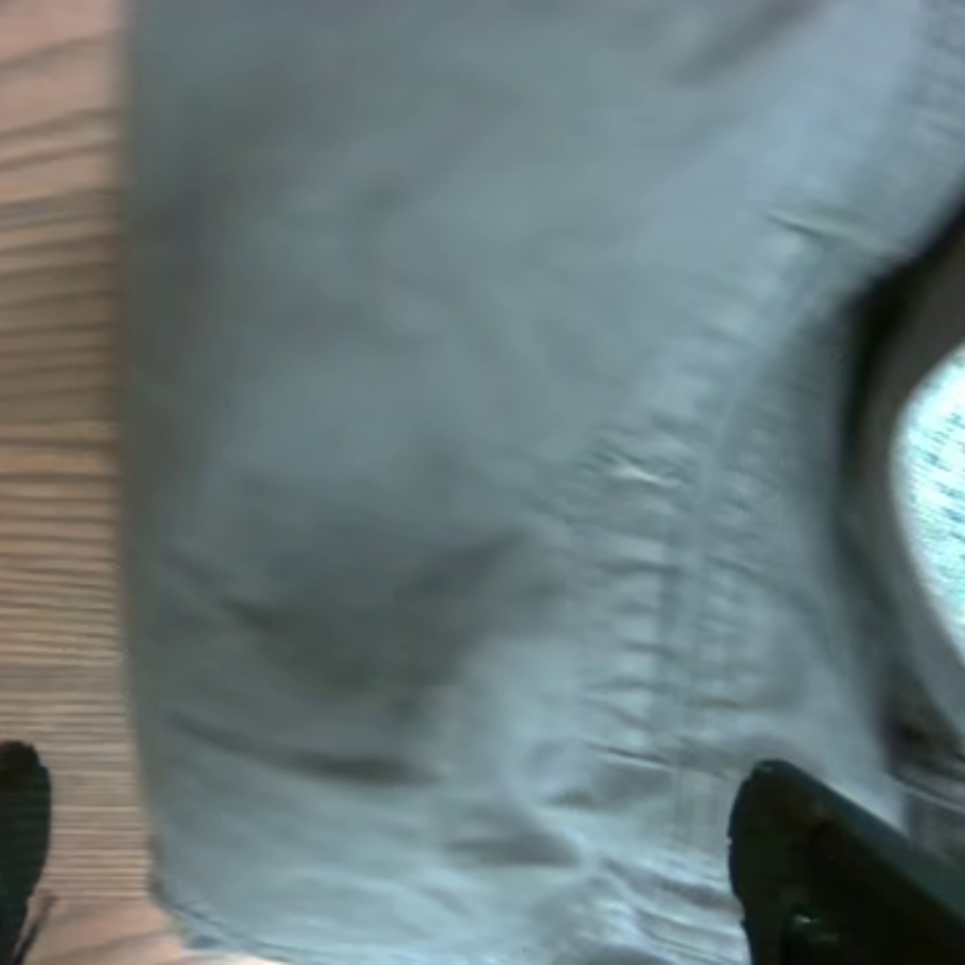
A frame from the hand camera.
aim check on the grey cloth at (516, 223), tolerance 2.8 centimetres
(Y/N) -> N
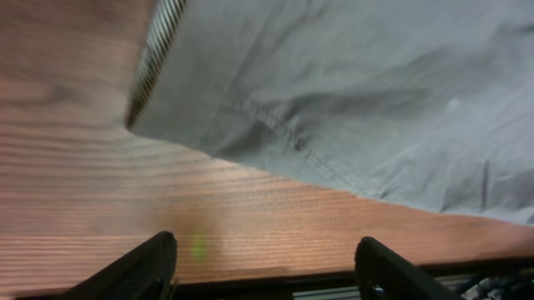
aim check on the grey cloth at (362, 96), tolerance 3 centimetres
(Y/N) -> N
